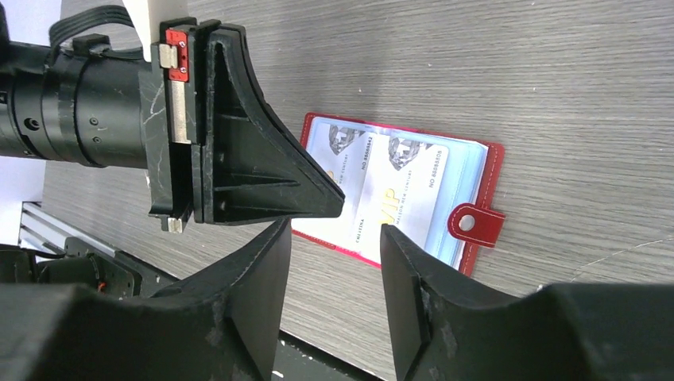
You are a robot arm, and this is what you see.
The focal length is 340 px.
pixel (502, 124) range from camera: 21.6 cm
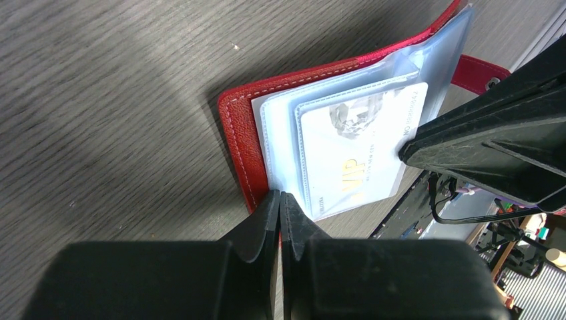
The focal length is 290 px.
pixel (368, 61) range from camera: 11.6 cm
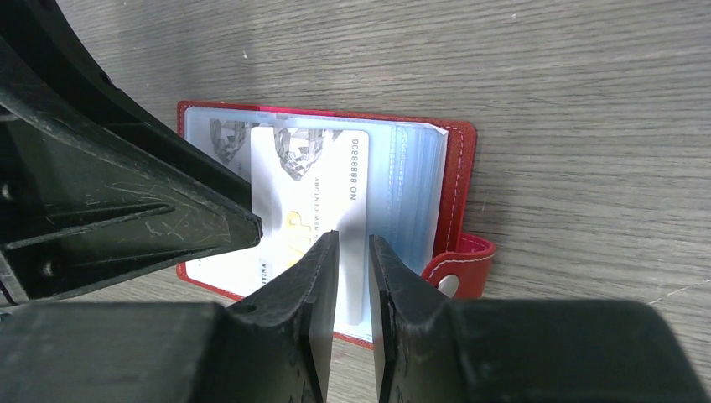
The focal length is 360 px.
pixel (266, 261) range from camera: 17.5 cm
